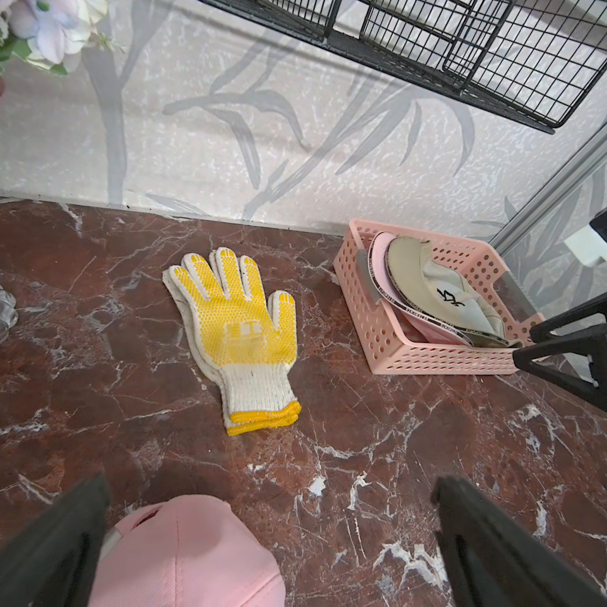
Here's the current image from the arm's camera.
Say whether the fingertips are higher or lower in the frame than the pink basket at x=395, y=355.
lower
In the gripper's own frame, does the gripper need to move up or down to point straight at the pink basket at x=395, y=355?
down
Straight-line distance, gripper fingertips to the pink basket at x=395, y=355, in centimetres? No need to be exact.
35 centimetres
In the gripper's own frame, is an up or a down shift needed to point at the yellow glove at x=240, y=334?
down
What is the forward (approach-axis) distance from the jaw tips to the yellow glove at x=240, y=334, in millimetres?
281 millimetres
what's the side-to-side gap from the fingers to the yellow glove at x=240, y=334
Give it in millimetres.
left: 36 millimetres
